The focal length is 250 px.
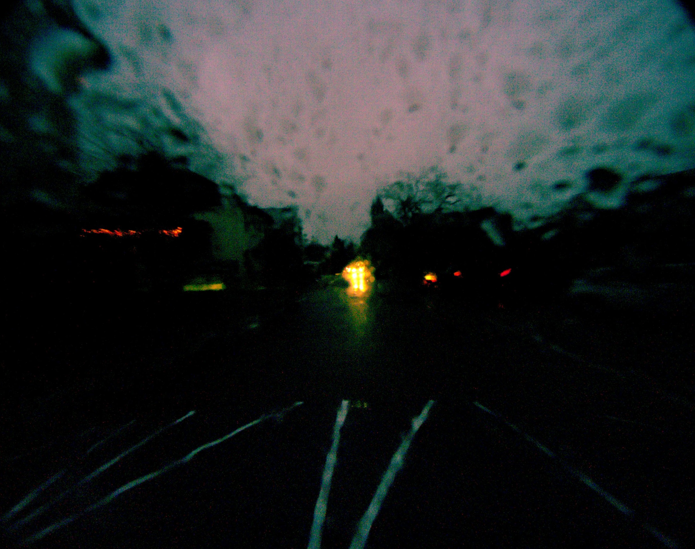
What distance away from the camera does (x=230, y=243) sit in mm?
18720

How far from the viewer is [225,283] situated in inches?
620

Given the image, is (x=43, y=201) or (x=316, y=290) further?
(x=316, y=290)

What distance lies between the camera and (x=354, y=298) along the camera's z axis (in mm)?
13785

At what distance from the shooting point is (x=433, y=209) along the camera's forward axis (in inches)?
1263

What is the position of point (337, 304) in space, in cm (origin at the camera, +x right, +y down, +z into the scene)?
(-49, 139, 1194)

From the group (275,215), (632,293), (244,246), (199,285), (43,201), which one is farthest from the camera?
(275,215)

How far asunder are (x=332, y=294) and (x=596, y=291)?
11828 millimetres

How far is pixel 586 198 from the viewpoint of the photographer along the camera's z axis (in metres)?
29.5

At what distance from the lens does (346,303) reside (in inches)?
470

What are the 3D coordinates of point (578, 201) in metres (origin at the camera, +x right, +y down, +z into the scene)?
(27.07, -8.55, 30.19)

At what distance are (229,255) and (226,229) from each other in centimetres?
185

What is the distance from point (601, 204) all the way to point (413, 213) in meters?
19.6

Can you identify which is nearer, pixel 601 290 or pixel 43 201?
pixel 43 201

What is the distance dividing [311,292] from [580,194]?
114 feet

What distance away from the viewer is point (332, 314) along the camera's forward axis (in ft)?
30.8

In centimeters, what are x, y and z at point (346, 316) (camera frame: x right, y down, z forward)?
(-4, 146, 878)

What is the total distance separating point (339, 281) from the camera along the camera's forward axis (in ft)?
100

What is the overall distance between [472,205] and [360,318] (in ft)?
45.3

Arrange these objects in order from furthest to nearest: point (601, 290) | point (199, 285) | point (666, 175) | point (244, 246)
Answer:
1. point (666, 175)
2. point (244, 246)
3. point (199, 285)
4. point (601, 290)

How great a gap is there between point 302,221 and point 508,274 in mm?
19059

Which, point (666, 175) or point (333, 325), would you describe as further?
point (666, 175)

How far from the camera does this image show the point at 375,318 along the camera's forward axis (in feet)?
27.4
